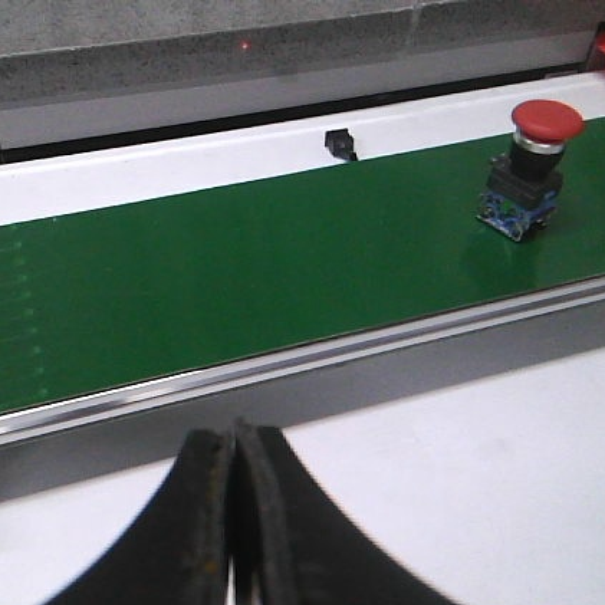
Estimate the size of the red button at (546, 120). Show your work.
True size ≈ 3.6 cm
Edges: (513, 120), (582, 120)
Apparent size = 582 - 513 = 69 px
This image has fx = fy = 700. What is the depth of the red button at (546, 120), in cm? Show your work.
Distance = focal length * true size / apparent size = 700 * 3.6 / 69 = 36.5 cm
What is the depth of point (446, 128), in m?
0.655
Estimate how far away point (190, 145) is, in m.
0.631
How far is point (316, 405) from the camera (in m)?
0.429
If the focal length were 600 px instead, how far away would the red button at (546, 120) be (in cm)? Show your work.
Distance = focal length * true size / apparent size = 600 * 3.6 / 69 = 31.3 cm
